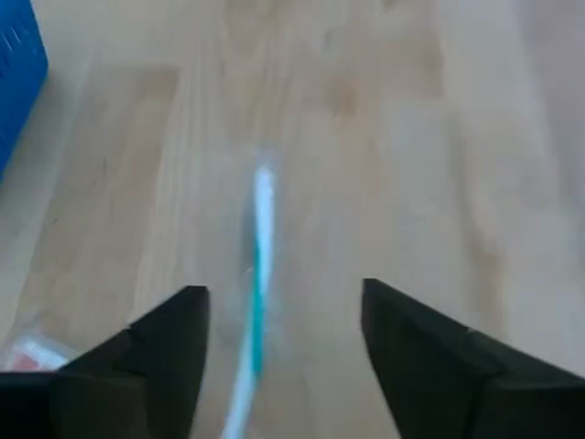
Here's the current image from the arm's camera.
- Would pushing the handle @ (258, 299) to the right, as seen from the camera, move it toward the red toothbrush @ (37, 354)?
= no
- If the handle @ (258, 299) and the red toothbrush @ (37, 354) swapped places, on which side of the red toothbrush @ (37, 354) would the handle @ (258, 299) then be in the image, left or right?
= left
